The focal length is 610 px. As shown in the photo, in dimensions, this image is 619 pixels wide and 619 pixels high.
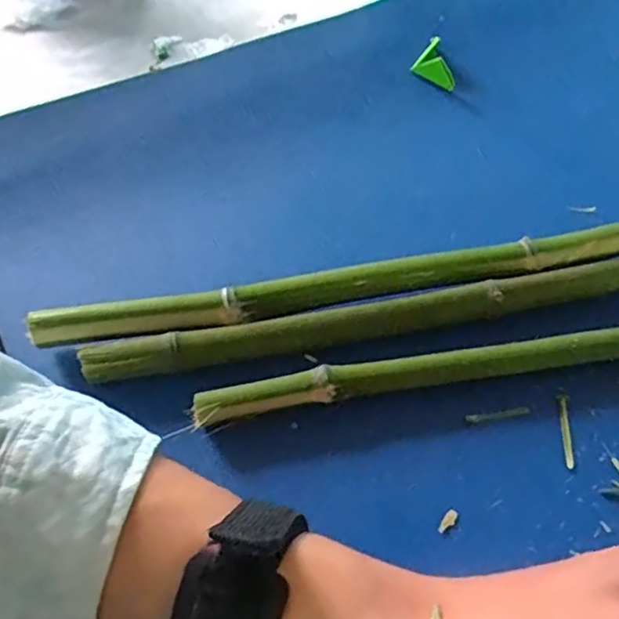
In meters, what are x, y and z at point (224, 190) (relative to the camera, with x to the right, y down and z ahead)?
(-0.060, -0.084, 0.433)

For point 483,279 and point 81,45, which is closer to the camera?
point 483,279

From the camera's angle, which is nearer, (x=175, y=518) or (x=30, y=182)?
(x=175, y=518)

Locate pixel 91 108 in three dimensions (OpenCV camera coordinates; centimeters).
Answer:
(-15.9, -14.7, 44.4)

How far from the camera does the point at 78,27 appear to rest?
2273 millimetres

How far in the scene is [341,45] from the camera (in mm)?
504

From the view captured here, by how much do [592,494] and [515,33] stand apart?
1.301 ft

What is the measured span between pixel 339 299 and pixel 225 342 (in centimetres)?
6.9

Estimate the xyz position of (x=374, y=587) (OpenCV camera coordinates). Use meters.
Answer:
(0.021, 0.090, 0.198)

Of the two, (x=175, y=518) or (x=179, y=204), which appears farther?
(x=179, y=204)

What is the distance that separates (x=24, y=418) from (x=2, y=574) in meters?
0.06

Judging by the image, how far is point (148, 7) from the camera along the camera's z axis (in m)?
2.35

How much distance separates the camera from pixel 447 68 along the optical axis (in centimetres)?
48.7

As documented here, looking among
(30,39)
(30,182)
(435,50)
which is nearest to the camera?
(30,182)

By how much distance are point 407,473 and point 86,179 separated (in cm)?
29.6

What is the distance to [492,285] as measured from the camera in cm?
34.2

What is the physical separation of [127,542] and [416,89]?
41.1cm

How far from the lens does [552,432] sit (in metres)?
0.31

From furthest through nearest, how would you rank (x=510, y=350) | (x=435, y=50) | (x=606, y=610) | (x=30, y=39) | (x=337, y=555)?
(x=30, y=39) → (x=435, y=50) → (x=510, y=350) → (x=337, y=555) → (x=606, y=610)

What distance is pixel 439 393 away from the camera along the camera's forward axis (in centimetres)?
32.3

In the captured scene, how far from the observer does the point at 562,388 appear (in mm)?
327

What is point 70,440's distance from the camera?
0.751 feet

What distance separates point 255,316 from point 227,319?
1.6 cm
